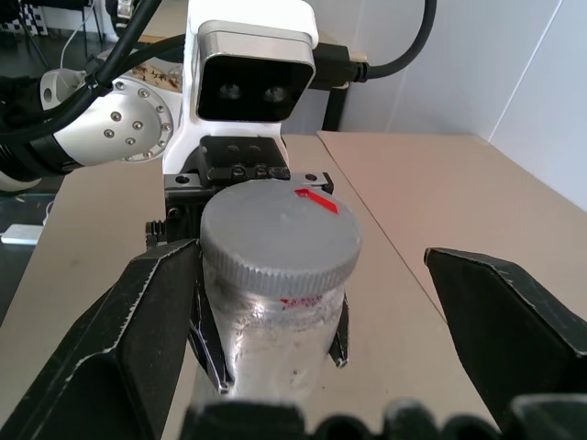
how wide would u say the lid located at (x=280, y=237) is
Around 4.6 cm.
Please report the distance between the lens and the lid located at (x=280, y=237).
Around 10.0 cm.
